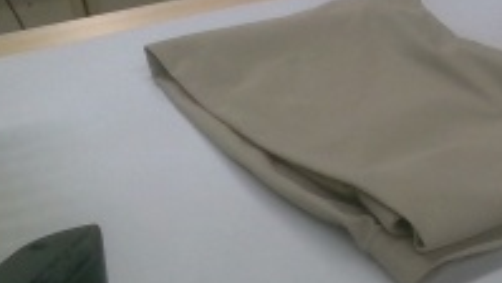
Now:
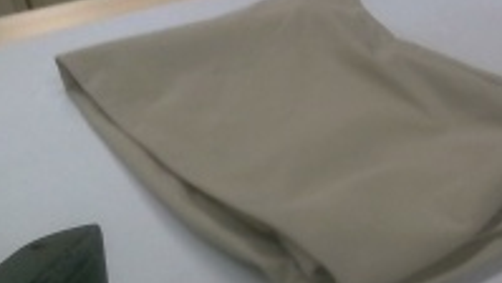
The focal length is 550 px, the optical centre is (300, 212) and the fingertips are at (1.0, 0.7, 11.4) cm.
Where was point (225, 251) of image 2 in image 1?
[307, 211]
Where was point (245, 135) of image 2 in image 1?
[321, 116]
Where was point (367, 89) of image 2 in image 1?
[432, 79]
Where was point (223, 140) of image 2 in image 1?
[301, 119]
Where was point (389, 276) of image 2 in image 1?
[463, 231]
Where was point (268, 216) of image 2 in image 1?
[350, 178]
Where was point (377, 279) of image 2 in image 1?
[453, 231]
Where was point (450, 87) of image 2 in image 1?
out of view
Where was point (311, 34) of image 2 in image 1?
[378, 30]
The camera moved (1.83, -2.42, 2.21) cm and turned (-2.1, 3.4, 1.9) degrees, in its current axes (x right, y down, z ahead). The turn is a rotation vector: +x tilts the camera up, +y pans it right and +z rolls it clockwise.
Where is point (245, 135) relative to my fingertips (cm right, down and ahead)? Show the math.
Match in image 1: (321, 116)
Lens distortion: small
Without the rotation = (321, 116) rotated by (2.1, -3.4, -1.9) degrees = (285, 95)
Parallax in x = 285 − 245 = 40 px
Pixels from centre = 285 − 300 = -15 px
Depth = (focal length × move right − pixels from centre × move ahead) ÷ parallax = (550 × 1.83 − (-15) × 2.21) ÷ 40 = (1006.5 − (-33.15)) ÷ 40 = 1039.65 ÷ 40 = 26.0 cm
Right of the camera = (x − centre x) × depth ÷ focal length = (245 − 300) × 26.0 ÷ 550 = -2.6 cm
Down from the camera = (y − centre y) × depth ÷ focal length = (135 − 212) × 26.0 ÷ 550 = -3.6 cm
Offset = (right, down, depth) − fingertips = (-2.6, -3.6, 26.0) − (1.0, 0.7, 11.4) = (-3.6, -4.3, 14.6) cm
Between the fingers? no
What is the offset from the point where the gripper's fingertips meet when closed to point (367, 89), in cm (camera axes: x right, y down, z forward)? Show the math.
Match in image 1: (432, 79)
Lens distortion: small
Without the rotation = (432, 79) rotated by (2.1, -3.4, -1.9) degrees = (394, 55)
Parallax in y = 55 − 89 = -34 px
Pixels from centre = 55 − 212 = -157 px
Depth = (focal length × move down − pixels from centre × move ahead) ÷ parallax = (550 × (-2.42) − (-157) × 2.21) ÷ (-34) = (-1331 − (-346.97)) ÷ (-34) = -984.03 ÷ (-34) = 28.9 cm
Right of the camera = (x − centre x) × depth ÷ focal length = (367 − 300) × 28.9 ÷ 550 = 3.5 cm
Down from the camera = (y − centre y) × depth ÷ focal length = (89 − 212) × 28.9 ÷ 550 = -6.5 cm
Offset = (right, down, depth) − fingertips = (3.5, -6.5, 28.9) − (1.0, 0.7, 11.4) = (2.5, -7.2, 17.5) cm
Between the fingers? no
